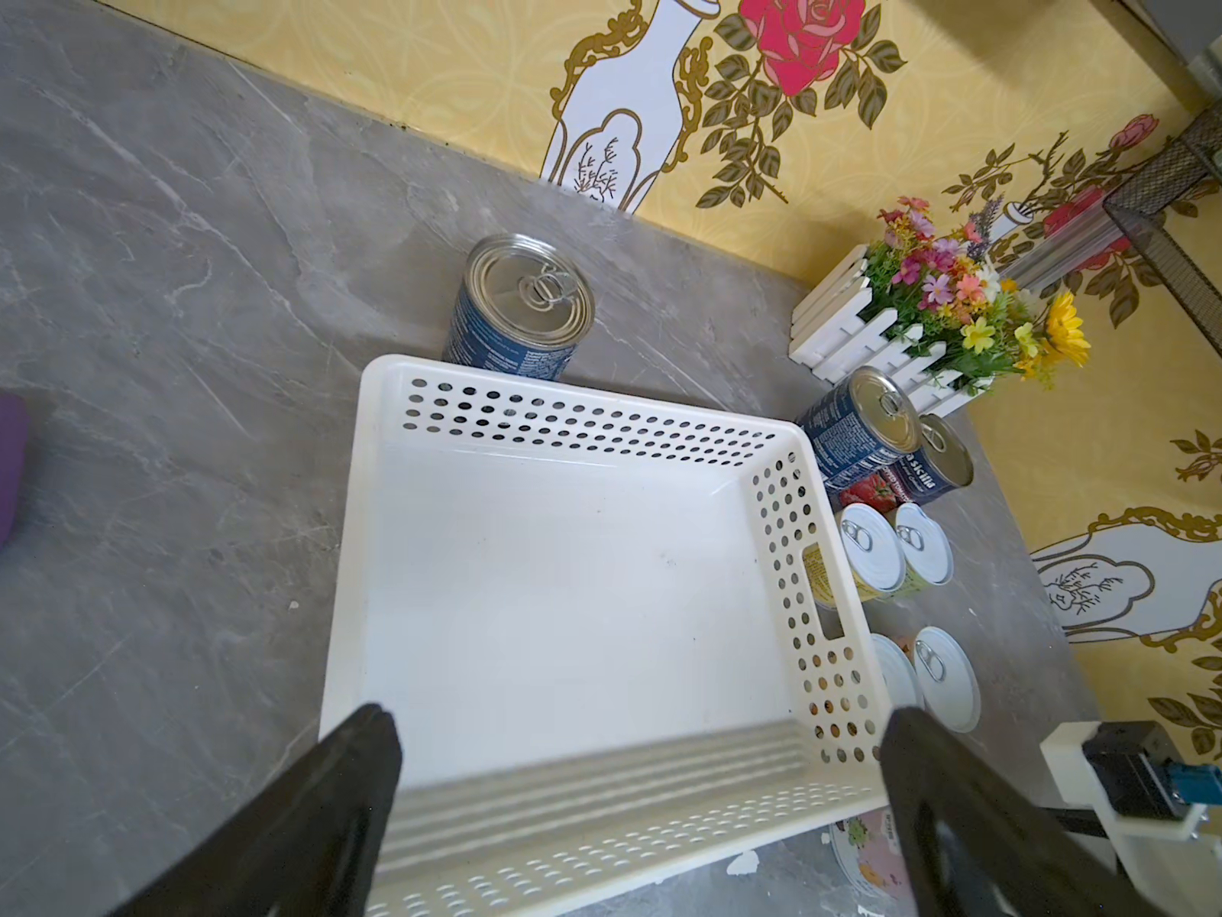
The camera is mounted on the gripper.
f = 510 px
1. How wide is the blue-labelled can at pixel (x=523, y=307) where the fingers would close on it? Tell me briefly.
The span of the blue-labelled can at pixel (x=523, y=307) from edge to edge is 85 millimeters.
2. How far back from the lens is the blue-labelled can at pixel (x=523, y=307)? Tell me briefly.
In camera coordinates, the blue-labelled can at pixel (x=523, y=307) has a depth of 320 millimeters.
